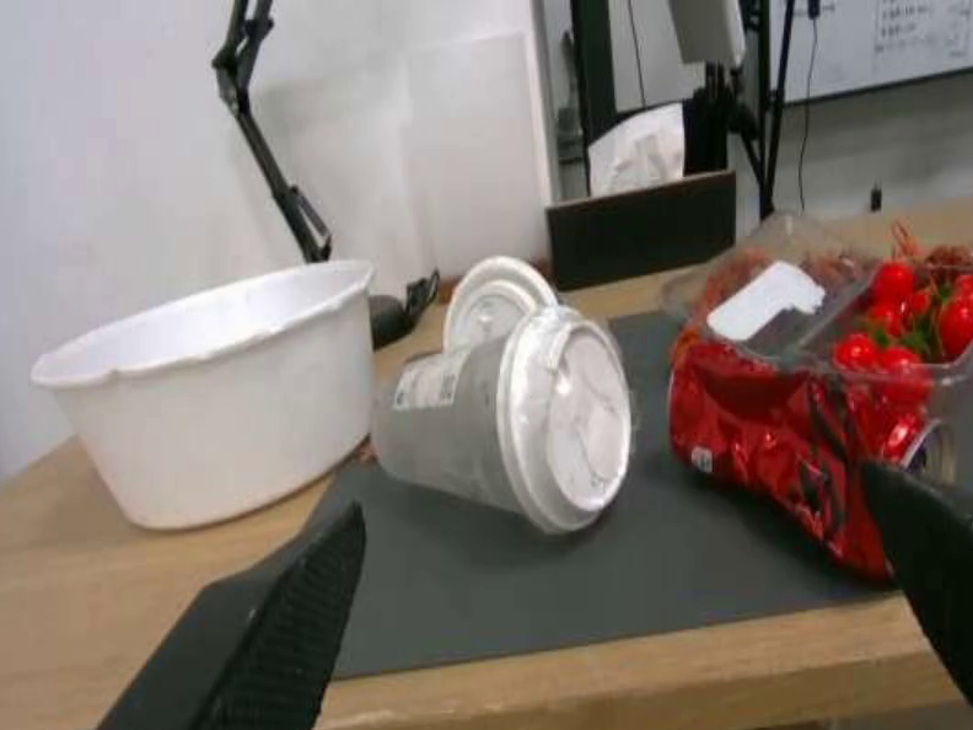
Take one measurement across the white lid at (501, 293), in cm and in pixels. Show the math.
Actual span ≈ 7.2 cm
Opposite edges: (443, 329), (537, 272)
Span in the image = √((537 − 443)² + (329 − 272)²) = 110 px
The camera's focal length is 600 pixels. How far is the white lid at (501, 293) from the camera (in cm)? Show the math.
Distance = focal length × actual span ÷ span in the image = 600 × 7.2 ÷ 110 = 39.3 cm
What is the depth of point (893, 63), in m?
2.33
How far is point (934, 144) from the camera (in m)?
2.60
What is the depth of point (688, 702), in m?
0.22
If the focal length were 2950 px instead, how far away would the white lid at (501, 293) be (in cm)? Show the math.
Distance = focal length × actual span ÷ span in the image = 2950 × 7.2 ÷ 110 = 193.1 cm
